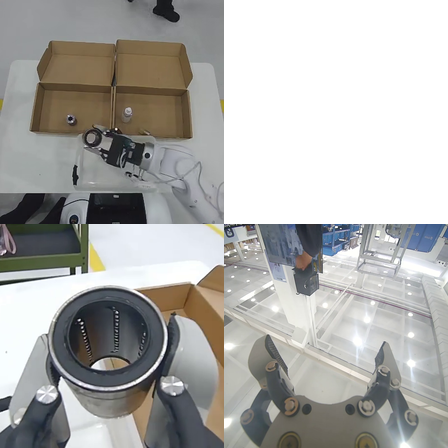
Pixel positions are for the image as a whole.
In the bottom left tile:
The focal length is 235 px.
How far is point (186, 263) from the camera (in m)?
0.634
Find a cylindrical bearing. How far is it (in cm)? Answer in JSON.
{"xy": [107, 385], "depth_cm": 9.7}
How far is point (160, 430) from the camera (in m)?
0.087
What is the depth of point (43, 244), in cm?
104.4
